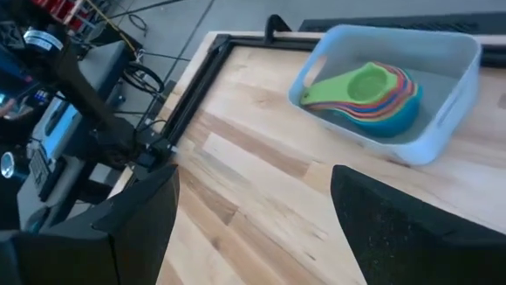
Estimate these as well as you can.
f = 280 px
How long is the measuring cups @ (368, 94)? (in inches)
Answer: Best guess, 4.6 in.
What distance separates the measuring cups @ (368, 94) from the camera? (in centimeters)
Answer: Around 34.8 cm.
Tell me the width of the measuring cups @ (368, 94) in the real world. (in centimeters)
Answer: Somewhere near 7.9 cm.
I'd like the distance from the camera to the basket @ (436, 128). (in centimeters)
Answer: Approximately 29.1 cm.
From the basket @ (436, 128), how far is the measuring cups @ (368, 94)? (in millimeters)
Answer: I get 83 mm.
